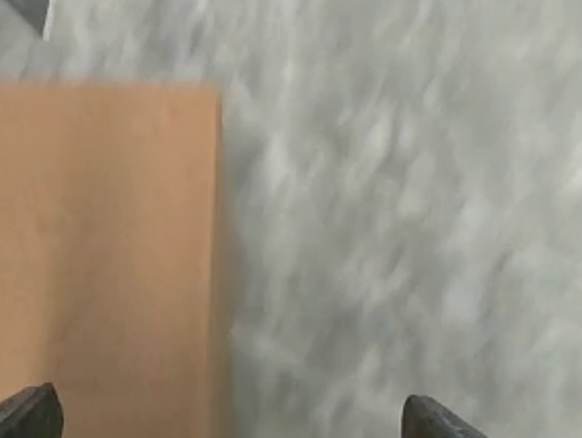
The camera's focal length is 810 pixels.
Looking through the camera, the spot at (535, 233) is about 302 mm away.
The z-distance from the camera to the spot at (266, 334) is 285 mm.
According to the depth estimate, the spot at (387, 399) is 279 mm from the camera.
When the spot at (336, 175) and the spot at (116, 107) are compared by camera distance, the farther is the spot at (336, 175).
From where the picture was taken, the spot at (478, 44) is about 327 mm away.
